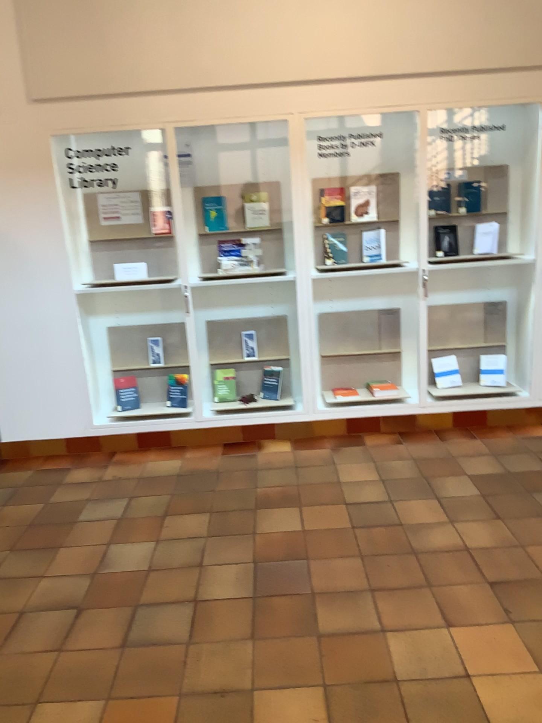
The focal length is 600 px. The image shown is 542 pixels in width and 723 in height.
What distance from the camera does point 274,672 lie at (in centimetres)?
212

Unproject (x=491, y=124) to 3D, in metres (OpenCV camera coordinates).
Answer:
(1.53, -1.58, 4.15)

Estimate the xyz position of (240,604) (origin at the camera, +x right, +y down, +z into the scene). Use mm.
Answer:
(-124, 1040, 2488)

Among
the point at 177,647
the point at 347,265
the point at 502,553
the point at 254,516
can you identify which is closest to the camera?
the point at 177,647

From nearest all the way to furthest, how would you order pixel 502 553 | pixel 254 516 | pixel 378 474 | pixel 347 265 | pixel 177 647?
pixel 177 647 → pixel 502 553 → pixel 254 516 → pixel 378 474 → pixel 347 265

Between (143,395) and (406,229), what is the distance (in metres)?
2.28

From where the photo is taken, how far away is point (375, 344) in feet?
14.7

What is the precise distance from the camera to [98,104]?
3707mm

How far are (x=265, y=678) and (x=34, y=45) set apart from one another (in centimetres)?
363

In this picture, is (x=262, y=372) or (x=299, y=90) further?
(x=262, y=372)

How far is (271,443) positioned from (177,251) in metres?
1.50

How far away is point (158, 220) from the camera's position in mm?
4230

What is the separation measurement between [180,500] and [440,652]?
67.8 inches

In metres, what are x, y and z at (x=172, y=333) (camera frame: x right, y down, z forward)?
(-0.73, -0.15, 4.47)

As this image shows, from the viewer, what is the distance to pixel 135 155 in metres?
4.18

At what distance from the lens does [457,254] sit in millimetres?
4270

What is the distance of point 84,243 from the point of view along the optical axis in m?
4.25

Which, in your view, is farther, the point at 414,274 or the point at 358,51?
the point at 414,274

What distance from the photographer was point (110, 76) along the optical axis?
365 centimetres

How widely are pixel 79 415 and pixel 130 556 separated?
158 centimetres

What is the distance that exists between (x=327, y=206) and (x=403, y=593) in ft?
8.77

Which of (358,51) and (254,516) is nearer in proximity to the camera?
(254,516)

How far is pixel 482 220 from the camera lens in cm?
422
